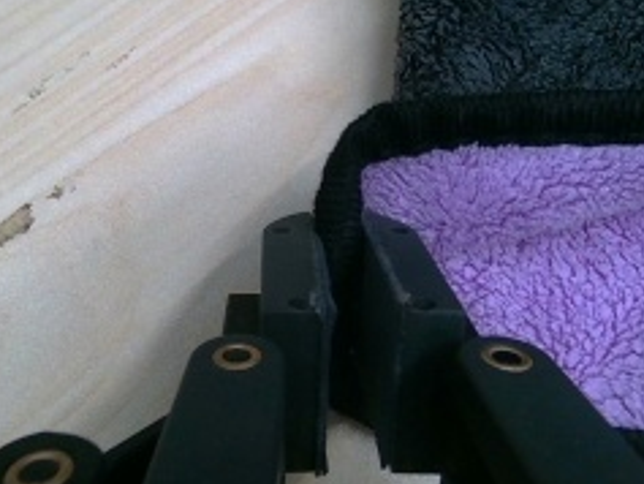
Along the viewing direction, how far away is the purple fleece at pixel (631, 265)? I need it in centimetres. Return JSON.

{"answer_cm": 10.5}

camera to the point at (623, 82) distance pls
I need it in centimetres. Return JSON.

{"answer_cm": 11.7}

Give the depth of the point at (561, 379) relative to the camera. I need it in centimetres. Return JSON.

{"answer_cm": 6.8}

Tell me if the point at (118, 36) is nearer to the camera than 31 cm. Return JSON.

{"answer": true}

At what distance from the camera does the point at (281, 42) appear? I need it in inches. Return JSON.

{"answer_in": 5.5}

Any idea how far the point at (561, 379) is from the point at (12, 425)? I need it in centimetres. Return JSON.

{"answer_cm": 9.1}

